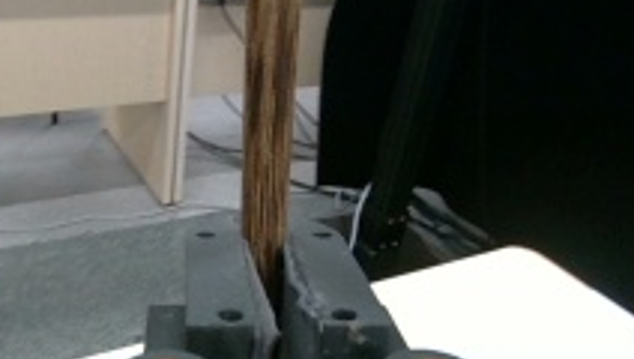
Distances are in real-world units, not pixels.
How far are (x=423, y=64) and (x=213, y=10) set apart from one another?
0.525m

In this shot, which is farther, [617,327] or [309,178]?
[309,178]

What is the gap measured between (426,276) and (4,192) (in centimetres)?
152.8

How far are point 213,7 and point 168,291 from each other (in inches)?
28.04

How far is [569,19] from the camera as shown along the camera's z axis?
1358 mm

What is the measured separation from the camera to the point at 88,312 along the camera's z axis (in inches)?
54.73

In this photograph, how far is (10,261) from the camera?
149.7 centimetres

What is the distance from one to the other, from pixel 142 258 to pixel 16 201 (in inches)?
17.63

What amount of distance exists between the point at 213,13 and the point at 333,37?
0.308m

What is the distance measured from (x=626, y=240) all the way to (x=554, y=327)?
2.919 feet

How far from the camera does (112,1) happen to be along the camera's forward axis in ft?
4.842

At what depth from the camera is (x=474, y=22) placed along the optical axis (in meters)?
1.533

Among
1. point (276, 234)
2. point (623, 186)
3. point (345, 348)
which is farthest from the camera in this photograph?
point (623, 186)

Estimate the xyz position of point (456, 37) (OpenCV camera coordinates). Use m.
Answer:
(0.298, -0.312, 1.541)

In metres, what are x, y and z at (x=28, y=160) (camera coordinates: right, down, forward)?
(-0.915, -0.065, 1.946)

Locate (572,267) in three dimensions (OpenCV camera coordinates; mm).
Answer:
(525, 189, 1457)

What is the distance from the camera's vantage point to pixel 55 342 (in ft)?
4.229

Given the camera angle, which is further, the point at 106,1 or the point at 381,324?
the point at 106,1

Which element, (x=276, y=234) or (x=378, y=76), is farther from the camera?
(x=378, y=76)

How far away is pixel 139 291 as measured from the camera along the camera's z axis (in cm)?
149.6

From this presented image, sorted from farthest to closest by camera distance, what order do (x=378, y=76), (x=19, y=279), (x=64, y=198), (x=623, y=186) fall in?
(x=64, y=198)
(x=378, y=76)
(x=19, y=279)
(x=623, y=186)

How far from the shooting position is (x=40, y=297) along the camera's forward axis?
4.606ft

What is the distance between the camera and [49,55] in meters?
1.448
